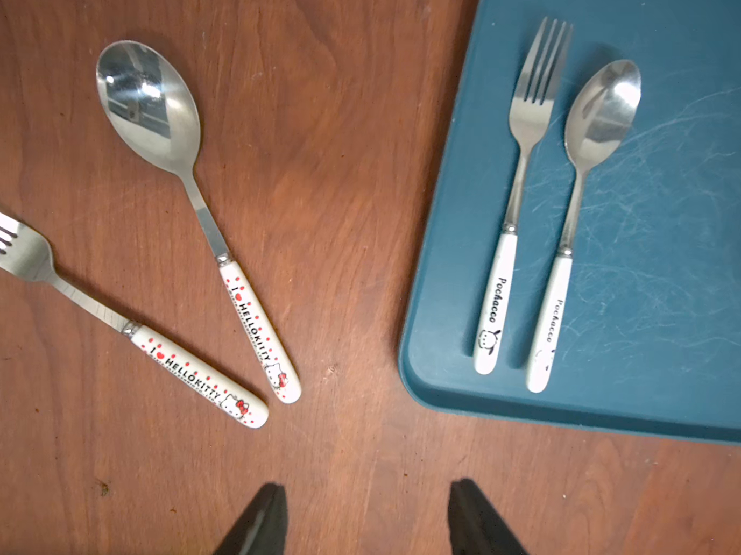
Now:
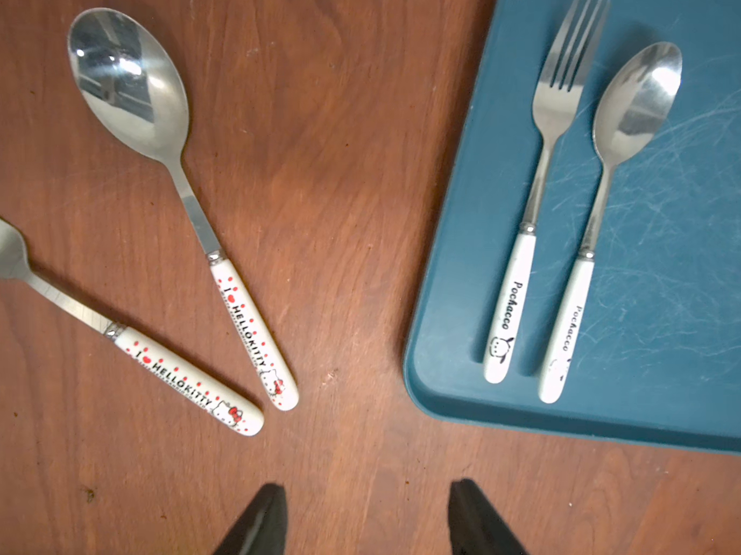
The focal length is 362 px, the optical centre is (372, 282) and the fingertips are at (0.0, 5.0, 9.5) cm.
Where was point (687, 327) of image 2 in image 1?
[665, 320]
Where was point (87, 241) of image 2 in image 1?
[107, 246]
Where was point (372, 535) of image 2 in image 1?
[373, 528]
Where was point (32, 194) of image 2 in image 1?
[59, 205]
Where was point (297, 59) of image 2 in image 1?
[296, 81]
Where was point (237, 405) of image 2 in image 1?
[243, 398]
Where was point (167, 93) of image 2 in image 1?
[182, 113]
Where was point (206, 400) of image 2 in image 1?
[214, 394]
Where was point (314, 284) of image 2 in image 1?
[314, 284]
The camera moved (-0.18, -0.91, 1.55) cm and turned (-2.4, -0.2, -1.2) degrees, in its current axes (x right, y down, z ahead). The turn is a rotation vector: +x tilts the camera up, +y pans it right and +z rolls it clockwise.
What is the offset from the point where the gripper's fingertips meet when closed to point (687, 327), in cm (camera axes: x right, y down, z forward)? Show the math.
In image 1: (665, 320)
Lens distortion: small
Corrected for the turn = (665, 320) rotated by (2.4, 0.2, 1.2) degrees = (665, 311)
Disparity in x = 665 - 687 = -22 px
Pixels from centre = 665 - 372 = 293 px
Depth = (focal length · move right - pixels from centre · move ahead) / disparity = (362 · (-0.18) - 293 · 1.55) / (-22) = (-65.16 - 454.15) / (-22) = -519.31 / (-22) = 23.6 cm
Right of the camera = (x - centre x) · depth / focal length = (687 - 372) · 23.6 / 362 = 20.5 cm
Down from the camera = (y - centre y) · depth / focal length = (327 - 282) · 23.6 / 362 = 2.9 cm
From the fingertips = (right, down, depth) - fingertips = (20.5, 2.9, 23.6) - (0.0, 5.0, 9.5) = (20.5, -2.1, 14.1) cm
Would the fingertips close on that exact spot? no
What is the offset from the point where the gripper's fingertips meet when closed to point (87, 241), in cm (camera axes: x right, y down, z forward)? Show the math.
In image 1: (107, 246)
Lens distortion: small
Corrected for the turn = (107, 246) rotated by (2.4, 0.2, 1.2) degrees = (108, 225)
Disparity in x = 108 - 87 = 21 px
Pixels from centre = 108 - 372 = -264 px
Depth = (focal length · move right - pixels from centre · move ahead) / disparity = (362 · (-0.18) - (-264) · 1.55) / 21 = (-65.16 - (-409.2)) / 21 = 344.04 / 21 = 16.4 cm
Right of the camera = (x - centre x) · depth / focal length = (87 - 372) · 16.4 / 362 = -12.9 cm
Down from the camera = (y - centre y) · depth / focal length = (241 - 282) · 16.4 / 362 = -1.9 cm
From the fingertips = (right, down, depth) - fingertips = (-12.9, -1.9, 16.4) - (0.0, 5.0, 9.5) = (-12.9, -6.9, 6.9) cm
Would the fingertips close on that exact spot? no
